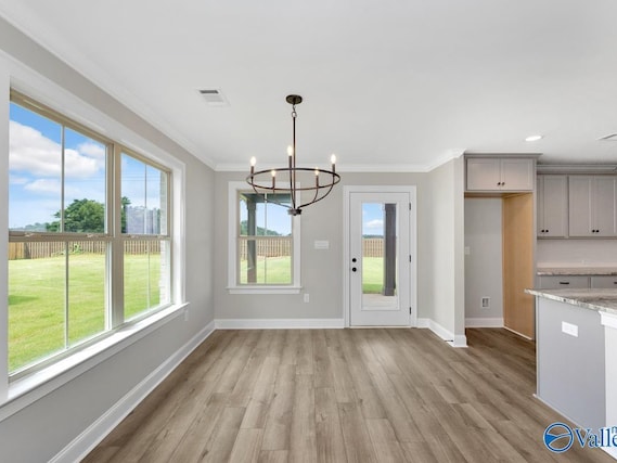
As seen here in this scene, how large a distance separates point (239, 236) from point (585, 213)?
4.93 metres

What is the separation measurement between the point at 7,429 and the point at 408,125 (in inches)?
136

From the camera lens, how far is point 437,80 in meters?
2.11

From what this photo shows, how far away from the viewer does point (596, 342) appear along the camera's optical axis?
2059mm

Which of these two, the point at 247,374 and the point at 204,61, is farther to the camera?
the point at 247,374

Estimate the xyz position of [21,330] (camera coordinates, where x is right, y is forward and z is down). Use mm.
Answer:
(-1531, 1632, 526)

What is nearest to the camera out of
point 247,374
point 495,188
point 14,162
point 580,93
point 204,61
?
point 14,162

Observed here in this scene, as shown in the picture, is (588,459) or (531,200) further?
(531,200)

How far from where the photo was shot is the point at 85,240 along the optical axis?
208 cm

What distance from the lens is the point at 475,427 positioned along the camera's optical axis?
7.26ft

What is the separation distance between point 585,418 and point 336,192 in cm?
342

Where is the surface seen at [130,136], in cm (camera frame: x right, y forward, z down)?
(-142, 244, -76)

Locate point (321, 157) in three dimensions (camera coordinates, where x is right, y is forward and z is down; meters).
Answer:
(0.18, 4.12, -0.99)

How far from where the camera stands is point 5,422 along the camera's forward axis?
144 cm

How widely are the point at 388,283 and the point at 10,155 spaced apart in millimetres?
4246

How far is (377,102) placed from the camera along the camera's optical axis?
8.06 ft

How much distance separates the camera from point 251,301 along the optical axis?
453 centimetres

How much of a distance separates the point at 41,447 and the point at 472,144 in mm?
4413

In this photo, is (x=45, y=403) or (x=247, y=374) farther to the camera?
(x=247, y=374)

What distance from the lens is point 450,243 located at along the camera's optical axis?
389 cm

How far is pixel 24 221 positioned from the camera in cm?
164

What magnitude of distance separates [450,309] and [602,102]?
2575mm

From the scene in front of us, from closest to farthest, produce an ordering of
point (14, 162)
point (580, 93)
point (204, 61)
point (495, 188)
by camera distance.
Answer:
point (14, 162) < point (204, 61) < point (580, 93) < point (495, 188)
